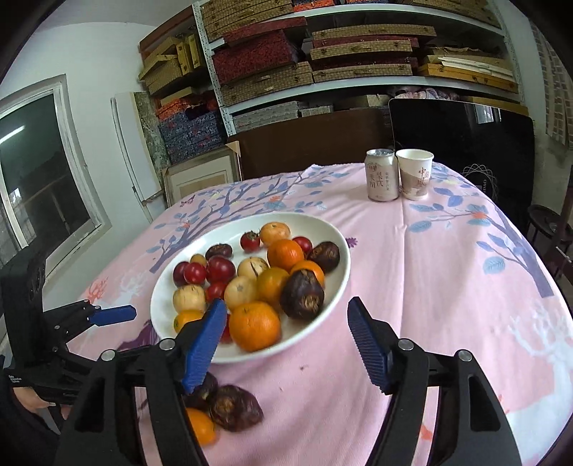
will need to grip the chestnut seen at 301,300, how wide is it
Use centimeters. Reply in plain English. Best guess: 3.8 centimeters.
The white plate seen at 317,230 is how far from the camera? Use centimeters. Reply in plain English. 30.1 centimeters from the camera.
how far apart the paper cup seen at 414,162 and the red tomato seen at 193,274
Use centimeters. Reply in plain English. Best guess: 37.4 centimeters.
